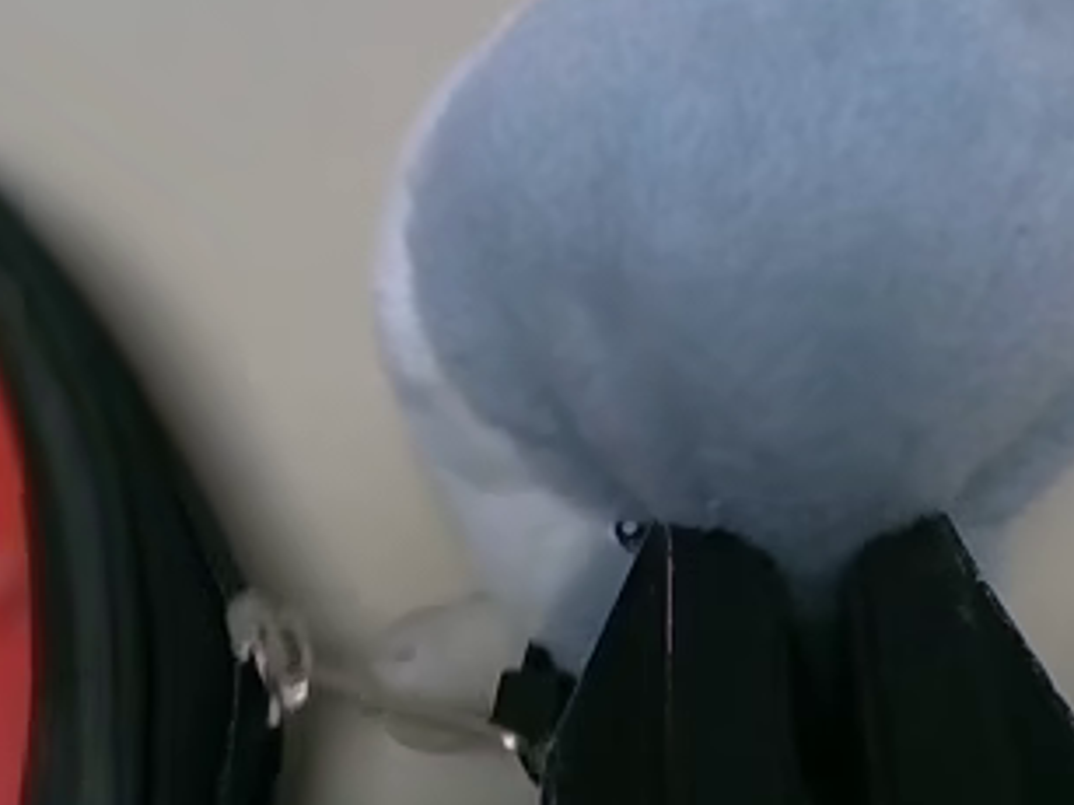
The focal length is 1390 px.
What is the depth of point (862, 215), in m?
0.113
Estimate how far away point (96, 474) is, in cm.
13.0
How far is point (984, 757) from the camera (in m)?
0.088
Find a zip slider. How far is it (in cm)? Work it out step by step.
Location: (264, 631)
Endpoints: (245, 594), (301, 706)
Size in pixels = √((301 − 245)² + (706 − 594)²) = 125 px
Physical size ≈ 1.3 cm
Depth = focal length × physical size / size in pixels = 1390 × 1.3 / 125 = 14.5 cm
